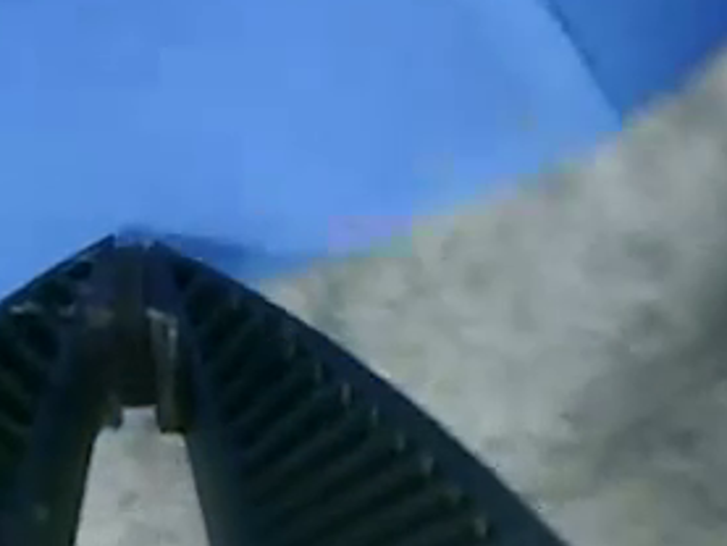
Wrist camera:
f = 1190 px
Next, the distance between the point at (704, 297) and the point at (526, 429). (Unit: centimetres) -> The Euclidean distance from the point at (704, 297) to the point at (526, 429) measures 2.7 cm.
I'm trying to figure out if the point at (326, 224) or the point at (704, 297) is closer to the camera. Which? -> Between the point at (326, 224) and the point at (704, 297), the one that comes first in depth is the point at (326, 224).
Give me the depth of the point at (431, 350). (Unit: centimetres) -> By my estimate, the point at (431, 350) is 14.7 cm from the camera.
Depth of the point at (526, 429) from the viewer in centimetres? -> The point at (526, 429) has a depth from the camera of 15.7 cm.
